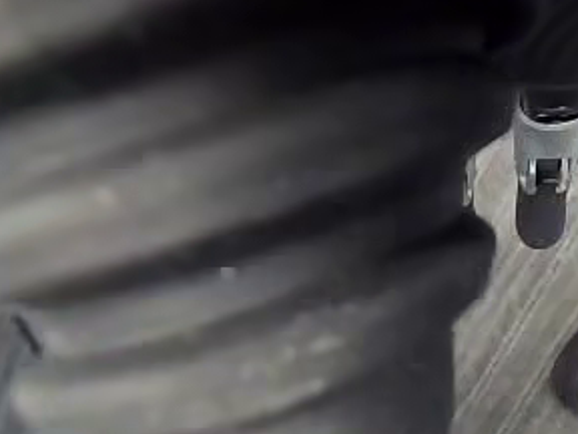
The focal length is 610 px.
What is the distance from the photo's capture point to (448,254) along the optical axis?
0.062 metres

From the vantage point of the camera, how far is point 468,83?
0.198ft

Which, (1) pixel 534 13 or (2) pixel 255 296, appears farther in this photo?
(1) pixel 534 13

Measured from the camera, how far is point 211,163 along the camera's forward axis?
0.055 m

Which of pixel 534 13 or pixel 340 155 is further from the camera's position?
pixel 534 13

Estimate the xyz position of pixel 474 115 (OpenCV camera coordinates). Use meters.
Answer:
(0.019, -0.010, 0.061)

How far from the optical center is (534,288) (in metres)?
0.606

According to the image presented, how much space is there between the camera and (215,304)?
0.057 m

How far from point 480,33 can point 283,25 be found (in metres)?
0.025

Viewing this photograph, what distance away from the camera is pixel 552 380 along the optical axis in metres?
0.596

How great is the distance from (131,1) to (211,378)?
33 millimetres

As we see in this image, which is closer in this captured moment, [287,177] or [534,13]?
[287,177]

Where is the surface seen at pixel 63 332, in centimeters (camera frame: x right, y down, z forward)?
(-2.2, 1.2, 6.4)

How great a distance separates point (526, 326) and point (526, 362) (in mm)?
40

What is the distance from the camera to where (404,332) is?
0.197 feet

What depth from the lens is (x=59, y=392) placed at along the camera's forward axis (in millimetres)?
64

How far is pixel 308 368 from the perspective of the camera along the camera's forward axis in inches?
2.28

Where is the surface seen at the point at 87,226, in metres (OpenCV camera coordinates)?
(-0.018, 0.001, 0.057)
